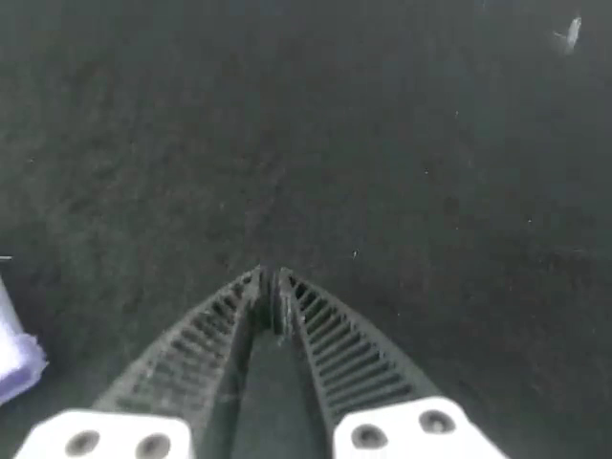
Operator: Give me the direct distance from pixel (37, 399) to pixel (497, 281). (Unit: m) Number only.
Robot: 0.186
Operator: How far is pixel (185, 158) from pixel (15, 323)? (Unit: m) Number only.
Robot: 0.093
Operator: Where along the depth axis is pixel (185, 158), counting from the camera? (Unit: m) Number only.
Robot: 0.198
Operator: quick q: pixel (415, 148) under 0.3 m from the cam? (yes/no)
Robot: Yes.
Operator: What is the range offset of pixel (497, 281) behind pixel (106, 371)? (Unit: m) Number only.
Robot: 0.032
